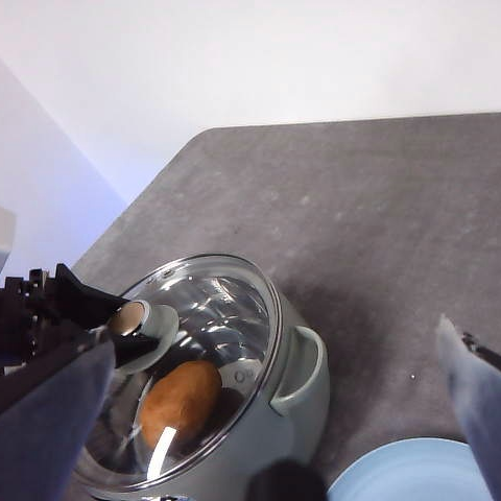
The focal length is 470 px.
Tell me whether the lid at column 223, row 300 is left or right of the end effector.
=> left
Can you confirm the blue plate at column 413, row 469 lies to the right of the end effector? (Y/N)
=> Y
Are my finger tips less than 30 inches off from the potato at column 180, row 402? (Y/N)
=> Y
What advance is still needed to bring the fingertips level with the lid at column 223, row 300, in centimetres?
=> 33.1 centimetres
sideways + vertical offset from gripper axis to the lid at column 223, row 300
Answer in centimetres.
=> left by 5.8 centimetres, then down by 15.9 centimetres
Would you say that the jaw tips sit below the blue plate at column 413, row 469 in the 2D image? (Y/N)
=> N
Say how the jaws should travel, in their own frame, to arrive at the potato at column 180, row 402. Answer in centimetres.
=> left by 9.1 centimetres, then down by 21.6 centimetres, then forward by 23.8 centimetres
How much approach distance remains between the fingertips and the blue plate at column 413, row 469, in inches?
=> 7.3 inches
